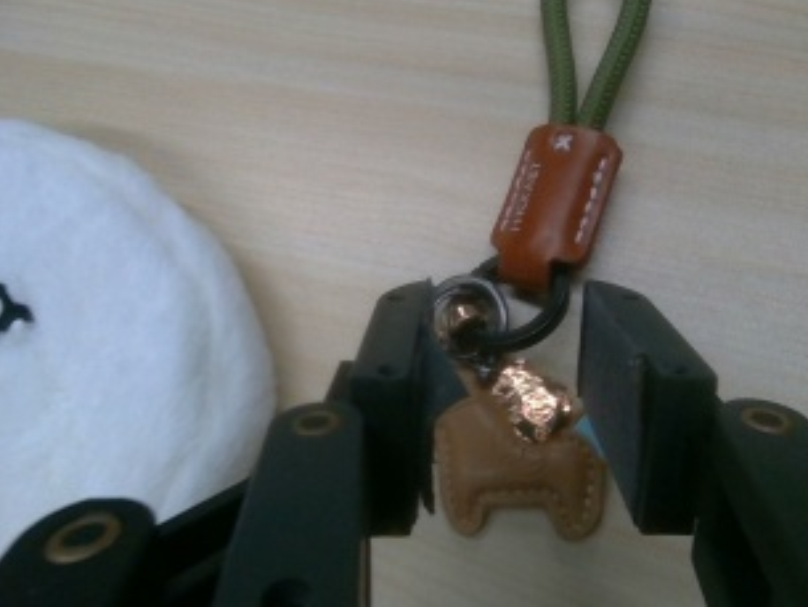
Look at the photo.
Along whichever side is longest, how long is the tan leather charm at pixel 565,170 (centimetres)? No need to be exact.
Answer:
4 cm
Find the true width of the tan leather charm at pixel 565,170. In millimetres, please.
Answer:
22 mm
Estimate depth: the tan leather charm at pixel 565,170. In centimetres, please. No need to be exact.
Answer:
14 cm
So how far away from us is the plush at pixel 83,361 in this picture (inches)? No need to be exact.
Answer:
6 in
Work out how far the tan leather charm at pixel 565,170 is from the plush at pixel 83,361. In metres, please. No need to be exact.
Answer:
0.13 m
